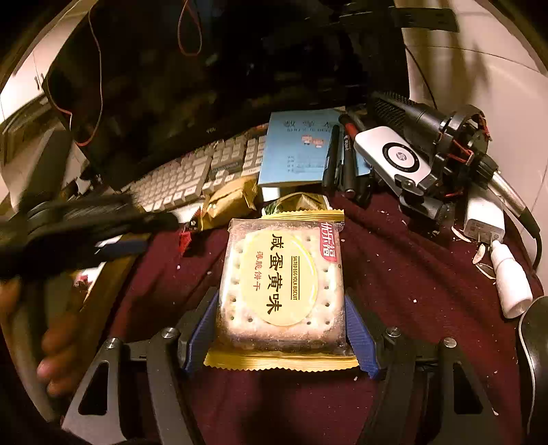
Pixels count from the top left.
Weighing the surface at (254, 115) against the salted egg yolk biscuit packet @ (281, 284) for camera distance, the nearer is the salted egg yolk biscuit packet @ (281, 284).
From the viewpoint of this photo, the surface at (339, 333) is 9.5 cm away.
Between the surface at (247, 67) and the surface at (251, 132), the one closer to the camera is the surface at (247, 67).
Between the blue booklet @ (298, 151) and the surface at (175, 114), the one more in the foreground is the blue booklet @ (298, 151).
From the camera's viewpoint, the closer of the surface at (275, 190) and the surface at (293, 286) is the surface at (293, 286).
